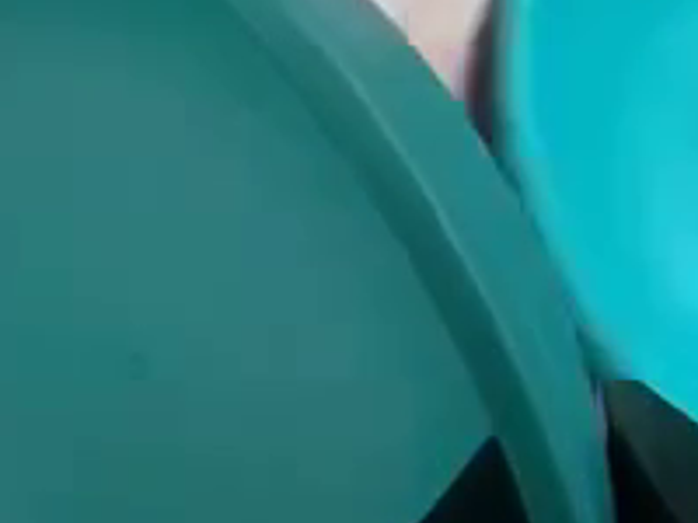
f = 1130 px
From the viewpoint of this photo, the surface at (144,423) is 14.5 cm away.
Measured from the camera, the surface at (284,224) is 12.7 cm away.
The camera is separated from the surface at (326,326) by 12.9 cm.
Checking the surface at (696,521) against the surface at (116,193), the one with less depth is the surface at (696,521).
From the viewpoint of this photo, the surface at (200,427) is 14.2 cm away.
